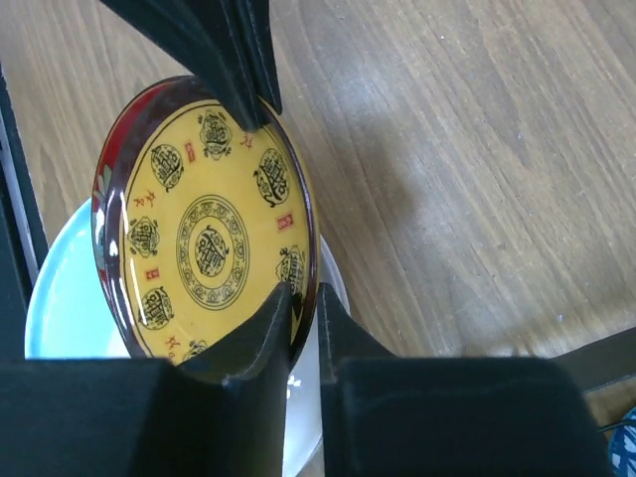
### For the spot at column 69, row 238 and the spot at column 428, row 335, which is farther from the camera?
spot at column 69, row 238

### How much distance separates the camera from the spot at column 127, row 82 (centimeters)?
28.5

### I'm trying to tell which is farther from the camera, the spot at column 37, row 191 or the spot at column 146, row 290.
spot at column 37, row 191

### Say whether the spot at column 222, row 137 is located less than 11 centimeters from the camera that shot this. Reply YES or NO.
NO

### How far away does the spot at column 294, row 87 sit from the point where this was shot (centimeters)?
25.2

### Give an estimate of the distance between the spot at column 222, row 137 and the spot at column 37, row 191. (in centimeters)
21.6

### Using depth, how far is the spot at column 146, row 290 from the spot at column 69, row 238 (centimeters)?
10.8

